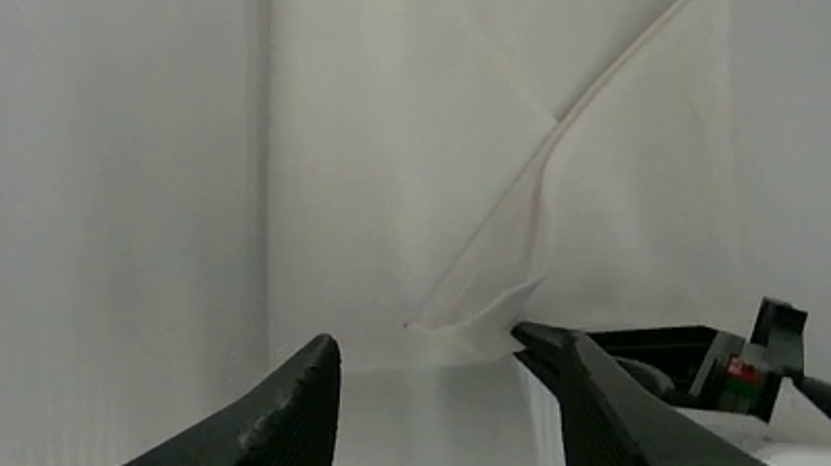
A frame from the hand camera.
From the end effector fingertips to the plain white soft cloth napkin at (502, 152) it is twenty-one centimetres.
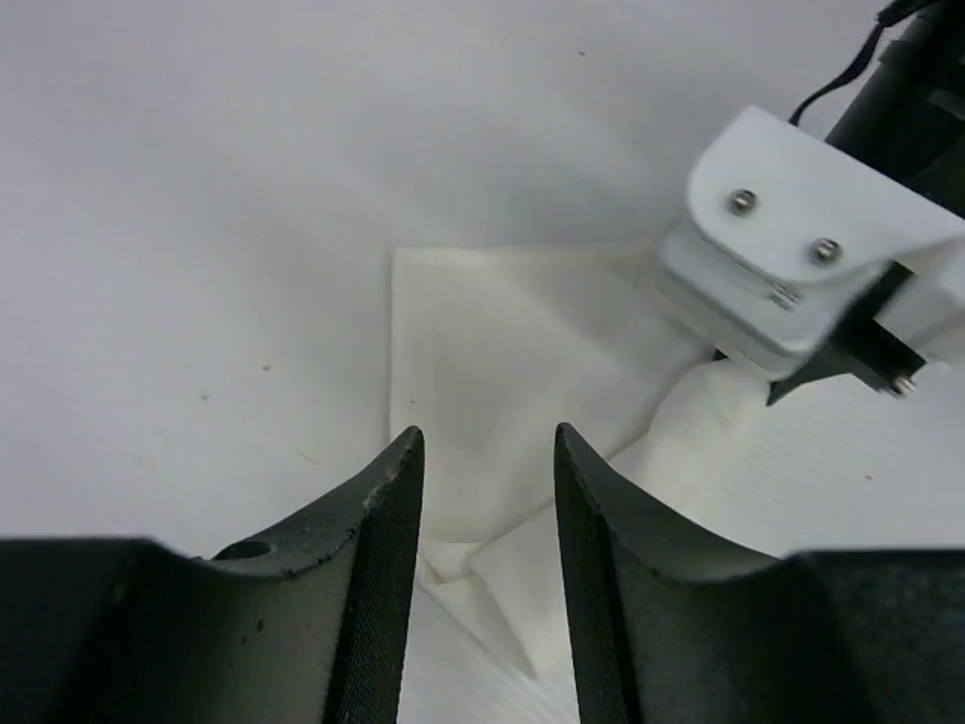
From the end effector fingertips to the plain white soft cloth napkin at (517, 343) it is fourteen centimetres.
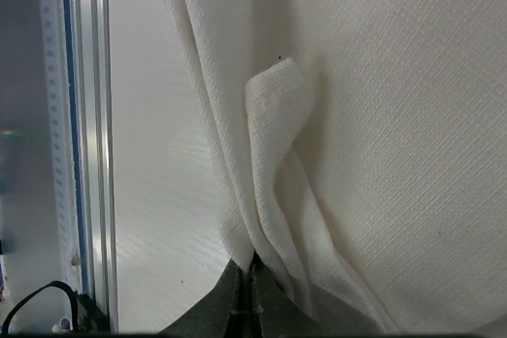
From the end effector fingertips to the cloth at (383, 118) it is eight centimetres.
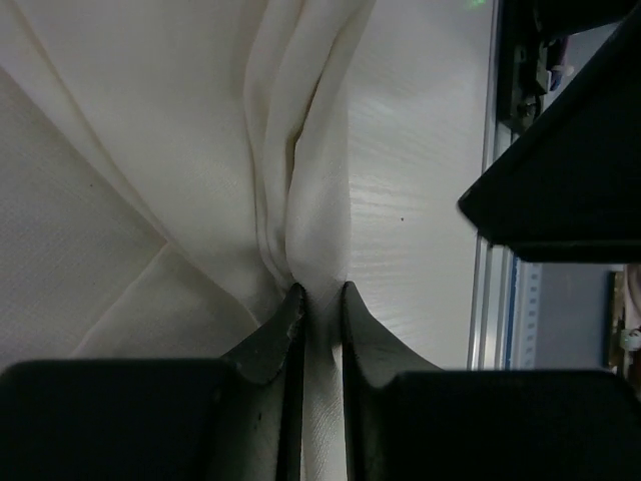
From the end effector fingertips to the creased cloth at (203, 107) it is eight centimetres.
